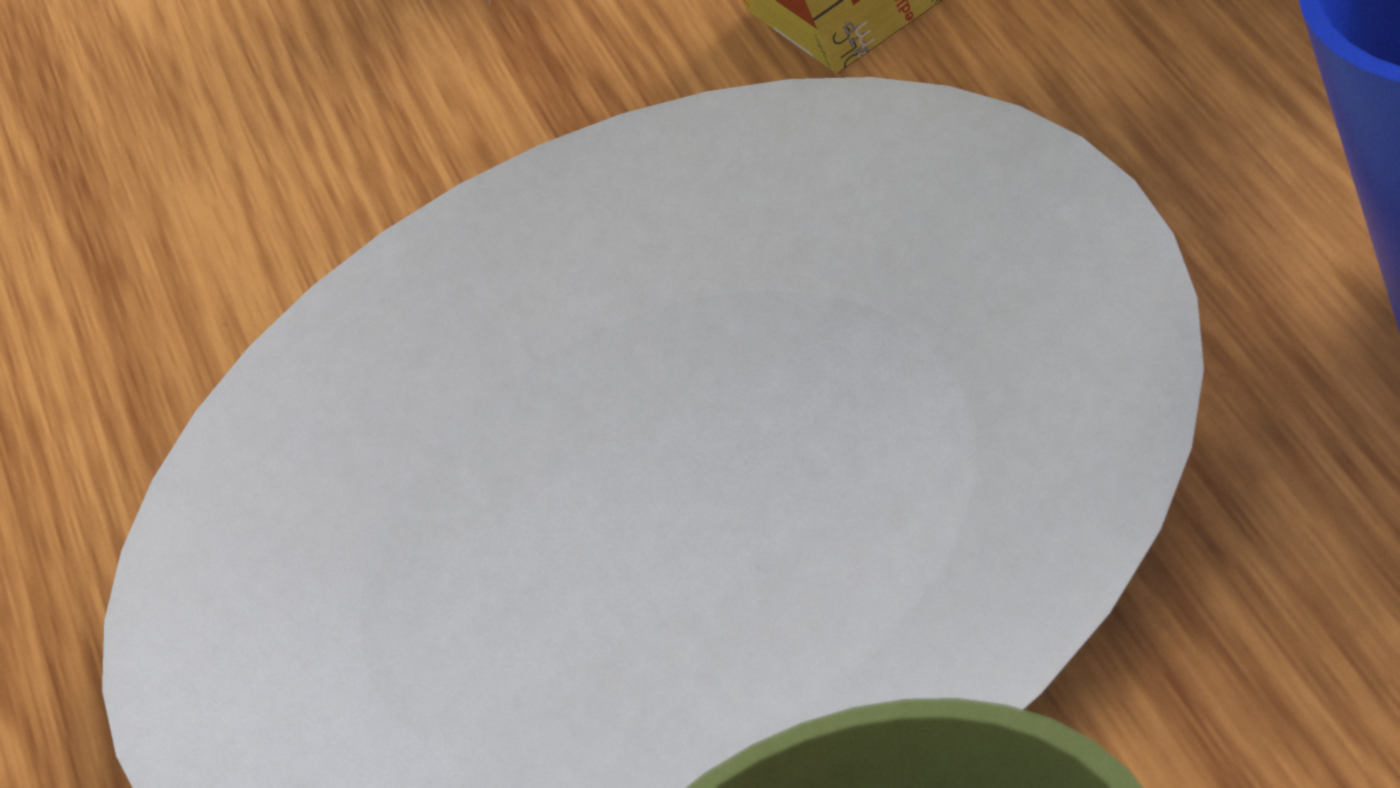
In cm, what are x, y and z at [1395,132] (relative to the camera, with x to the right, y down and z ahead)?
(10.8, -4.1, 52.0)

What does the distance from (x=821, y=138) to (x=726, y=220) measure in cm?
2.5

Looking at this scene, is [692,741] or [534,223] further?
[534,223]

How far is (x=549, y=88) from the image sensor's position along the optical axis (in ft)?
2.391

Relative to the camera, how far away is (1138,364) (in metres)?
0.576

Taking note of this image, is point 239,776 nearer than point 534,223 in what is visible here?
Yes

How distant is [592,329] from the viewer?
656mm

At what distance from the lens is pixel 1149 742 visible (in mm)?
536

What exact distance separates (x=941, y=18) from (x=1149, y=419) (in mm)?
158

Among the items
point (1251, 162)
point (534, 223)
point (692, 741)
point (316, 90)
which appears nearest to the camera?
point (692, 741)

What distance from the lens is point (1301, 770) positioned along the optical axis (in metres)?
0.521

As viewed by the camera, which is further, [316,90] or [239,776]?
[316,90]

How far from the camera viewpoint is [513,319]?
2.168ft

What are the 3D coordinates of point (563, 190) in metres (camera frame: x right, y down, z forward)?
(-0.027, -0.041, 0.673)

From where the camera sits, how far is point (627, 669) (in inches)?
23.03

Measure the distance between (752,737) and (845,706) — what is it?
18 mm

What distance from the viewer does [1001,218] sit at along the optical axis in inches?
24.47

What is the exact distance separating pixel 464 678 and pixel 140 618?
0.066m

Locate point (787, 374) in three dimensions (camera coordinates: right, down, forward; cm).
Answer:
(1.6, -0.4, 62.6)

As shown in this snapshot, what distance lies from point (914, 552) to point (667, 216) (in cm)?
11.2

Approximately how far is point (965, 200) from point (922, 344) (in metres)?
0.031

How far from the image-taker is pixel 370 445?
649 mm

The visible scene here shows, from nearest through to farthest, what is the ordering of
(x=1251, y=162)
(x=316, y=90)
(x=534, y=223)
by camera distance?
(x=1251, y=162) < (x=534, y=223) < (x=316, y=90)
